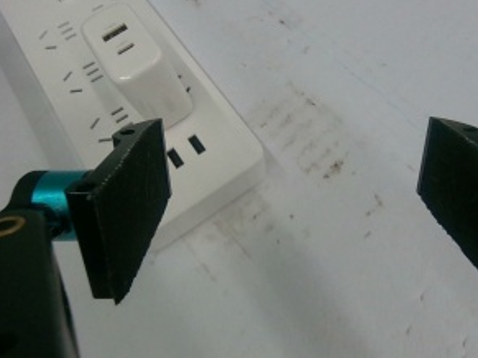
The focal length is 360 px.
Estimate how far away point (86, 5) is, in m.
0.246
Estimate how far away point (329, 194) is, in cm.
21.7
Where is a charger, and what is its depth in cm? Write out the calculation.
Pixel: (137, 66)
Edges: (102, 13), (174, 122)
Span in pixels = √((174 − 102)² + (122 − 13)²) = 131 px
Actual span ≈ 6.4 cm
Depth = focal length × actual span ÷ span in pixels = 360 × 6.4 ÷ 131 = 17.6 cm
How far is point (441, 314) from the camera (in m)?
0.188
